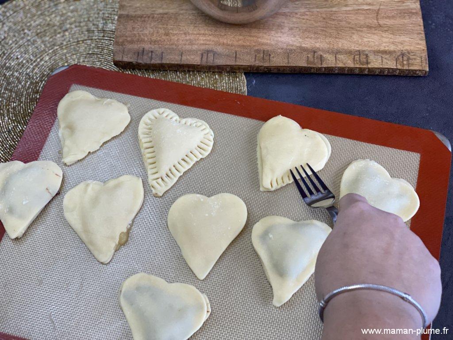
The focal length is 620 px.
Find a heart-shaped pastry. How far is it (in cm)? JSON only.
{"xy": [288, 252], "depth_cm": 50.4}
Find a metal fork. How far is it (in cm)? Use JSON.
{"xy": [318, 193], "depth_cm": 52.1}
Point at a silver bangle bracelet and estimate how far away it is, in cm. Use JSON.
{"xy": [373, 287], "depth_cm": 38.7}
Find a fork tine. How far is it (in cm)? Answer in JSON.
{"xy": [298, 186], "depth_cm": 52.4}
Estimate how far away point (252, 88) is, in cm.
60.4
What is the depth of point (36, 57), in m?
0.611
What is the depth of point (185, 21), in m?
0.615
